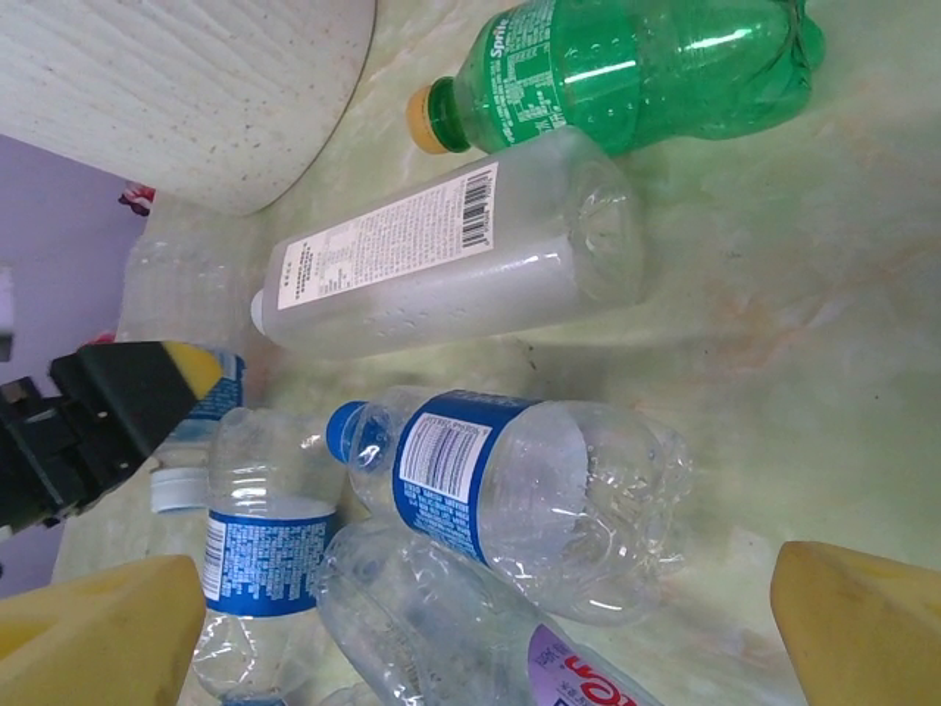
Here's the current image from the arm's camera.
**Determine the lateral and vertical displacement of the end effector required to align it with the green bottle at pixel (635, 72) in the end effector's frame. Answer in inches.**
You'd move 1.9 inches to the right and 3.0 inches up.

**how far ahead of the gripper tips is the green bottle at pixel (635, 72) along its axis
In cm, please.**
13.0 centimeters from the fingertips.

